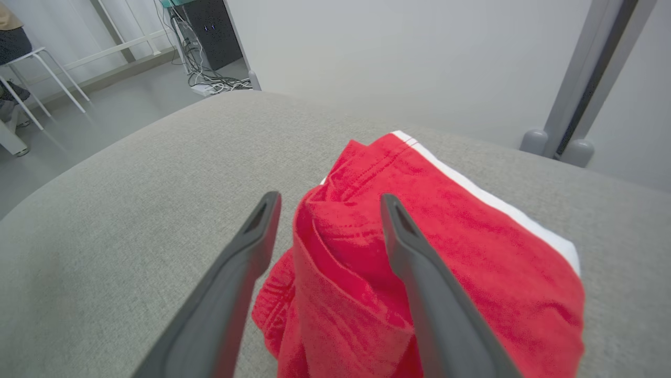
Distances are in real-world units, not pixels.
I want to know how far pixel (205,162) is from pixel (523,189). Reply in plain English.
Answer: Estimated: 0.332 m.
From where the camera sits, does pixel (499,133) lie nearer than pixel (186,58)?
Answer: yes
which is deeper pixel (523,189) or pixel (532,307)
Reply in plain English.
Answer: Pixel (523,189) is more distant.
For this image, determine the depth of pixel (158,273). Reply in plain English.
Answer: The depth is 0.198 m.
